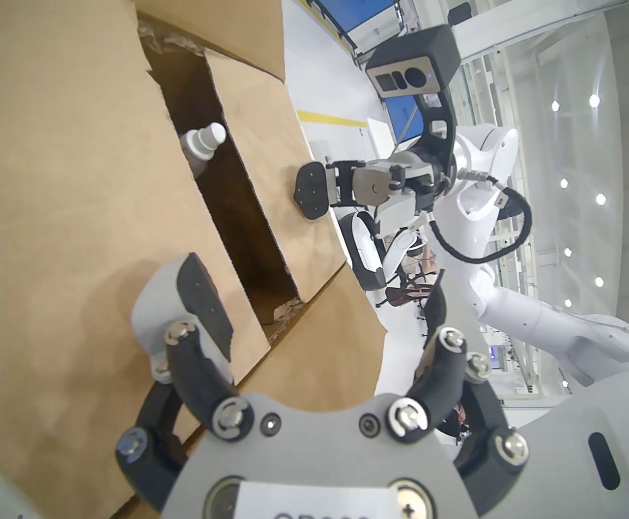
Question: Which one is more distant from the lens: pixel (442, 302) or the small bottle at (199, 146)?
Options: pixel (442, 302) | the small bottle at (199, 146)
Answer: the small bottle at (199, 146)

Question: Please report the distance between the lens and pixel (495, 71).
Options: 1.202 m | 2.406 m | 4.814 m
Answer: 4.814 m

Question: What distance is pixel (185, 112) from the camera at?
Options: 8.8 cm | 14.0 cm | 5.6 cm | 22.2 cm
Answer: 22.2 cm

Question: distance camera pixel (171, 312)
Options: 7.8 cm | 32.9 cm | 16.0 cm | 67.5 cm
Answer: 7.8 cm

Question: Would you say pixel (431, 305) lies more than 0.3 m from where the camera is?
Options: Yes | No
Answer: No

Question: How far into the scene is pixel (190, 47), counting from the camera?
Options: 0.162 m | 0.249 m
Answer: 0.162 m

